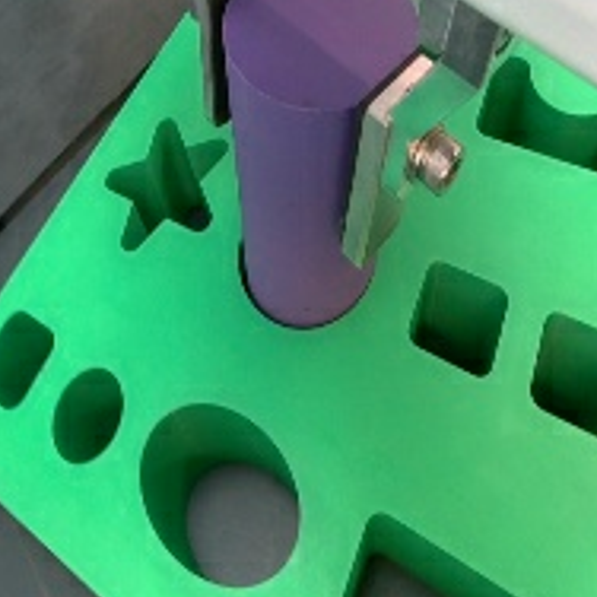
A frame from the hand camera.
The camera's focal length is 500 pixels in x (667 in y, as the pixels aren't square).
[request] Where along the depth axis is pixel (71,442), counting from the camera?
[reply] 7.1 in
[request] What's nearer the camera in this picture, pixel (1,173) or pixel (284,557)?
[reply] pixel (284,557)
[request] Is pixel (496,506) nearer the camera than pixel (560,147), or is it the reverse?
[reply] pixel (496,506)
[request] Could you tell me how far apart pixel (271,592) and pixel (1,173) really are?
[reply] 9.5 in
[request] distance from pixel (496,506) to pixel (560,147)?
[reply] 4.9 in
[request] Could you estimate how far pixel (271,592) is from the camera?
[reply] 5.7 in
